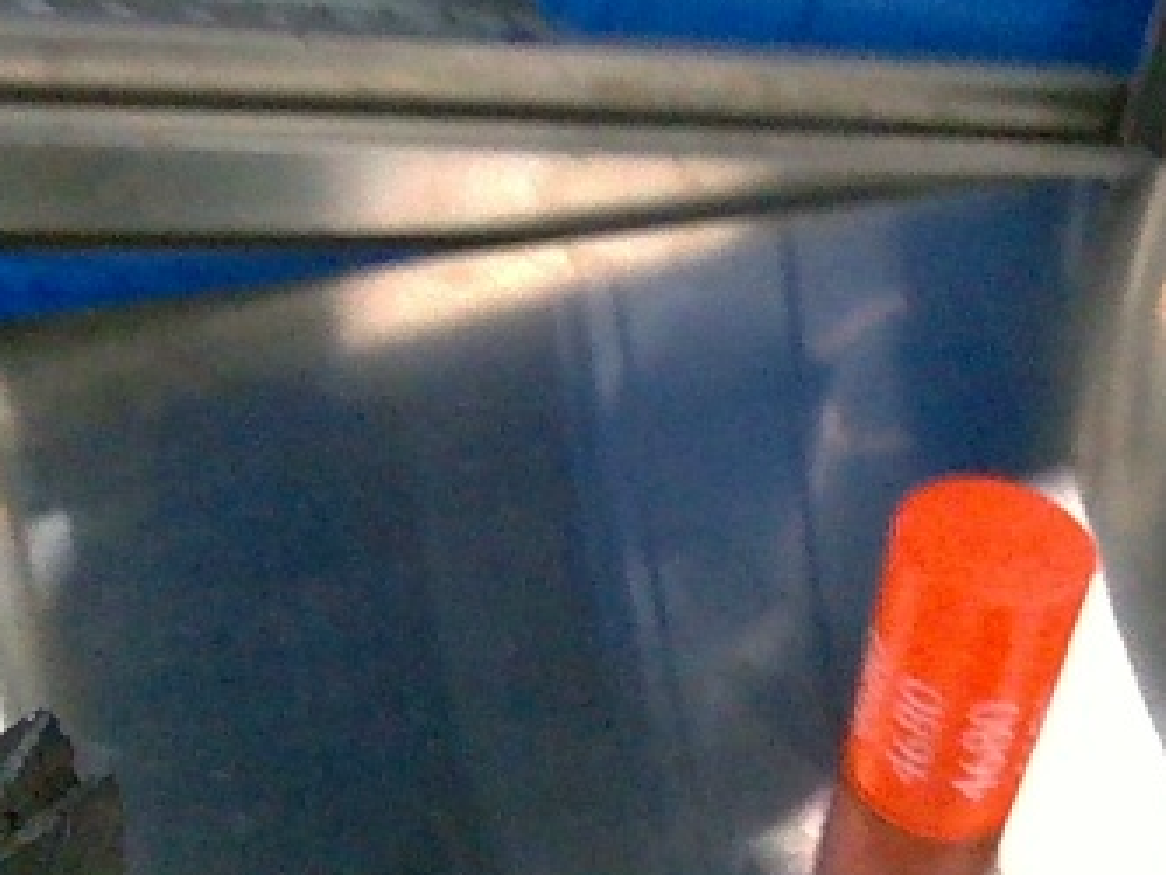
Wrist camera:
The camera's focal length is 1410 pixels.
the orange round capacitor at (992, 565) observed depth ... 31.8 cm
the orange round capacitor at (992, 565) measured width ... 4.3 cm
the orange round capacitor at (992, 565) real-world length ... 9.1 cm
